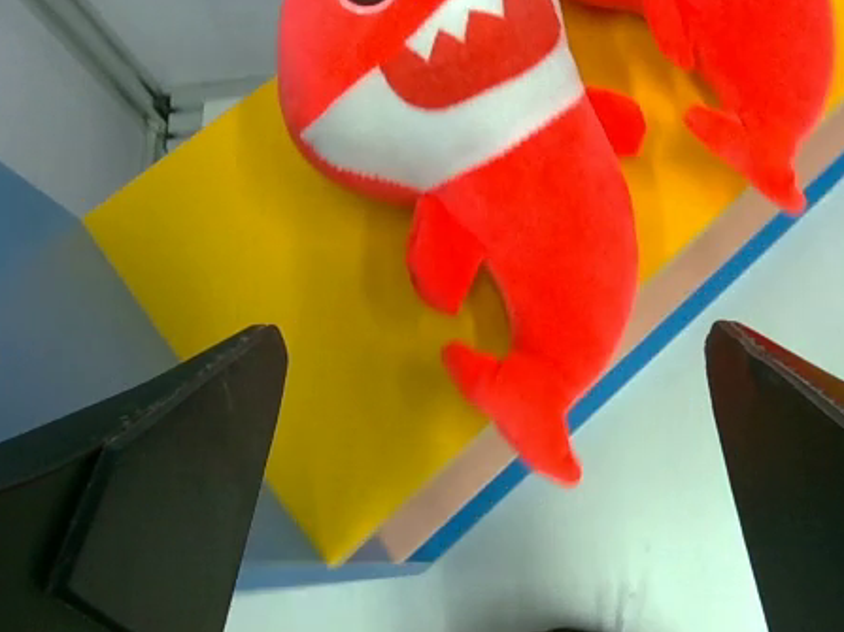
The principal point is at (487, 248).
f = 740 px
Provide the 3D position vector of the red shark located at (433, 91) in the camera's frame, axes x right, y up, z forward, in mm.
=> [-18, 53, 249]
